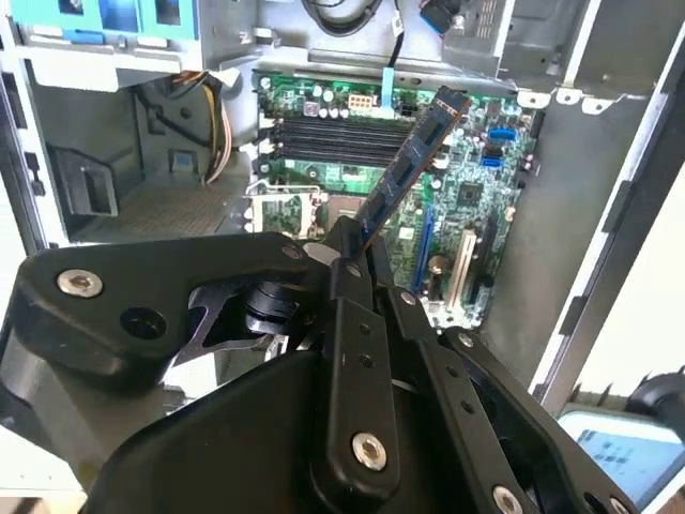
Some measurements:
(1) does the ram near 412,162 sit closer to the lens than the spot at pixel 469,299 does
Answer yes or no.
Solution: Yes
(2) Checking: how far is the spot at pixel 382,85 from my camera right now?
Solution: 33.4 cm
(3) From the camera, how far is the spot at pixel 19,117?
Solution: 21.6 cm
(4) the spot at pixel 427,306 vs the spot at pixel 187,269, which is further away
Solution: The spot at pixel 427,306
(5) What's the depth of the spot at pixel 204,287 in this frame?
Solution: 8.9 cm
(6) Estimate depth: the spot at pixel 639,178.
Solution: 23.0 cm
